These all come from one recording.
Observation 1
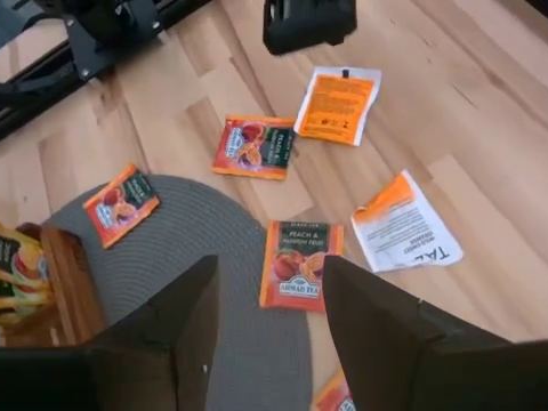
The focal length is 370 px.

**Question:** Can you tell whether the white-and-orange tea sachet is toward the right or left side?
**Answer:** right

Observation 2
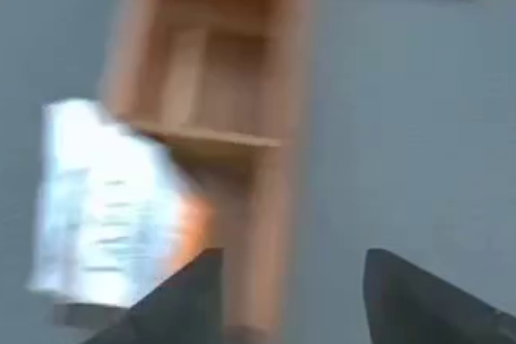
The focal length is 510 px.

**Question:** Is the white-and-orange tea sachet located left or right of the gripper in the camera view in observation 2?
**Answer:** left

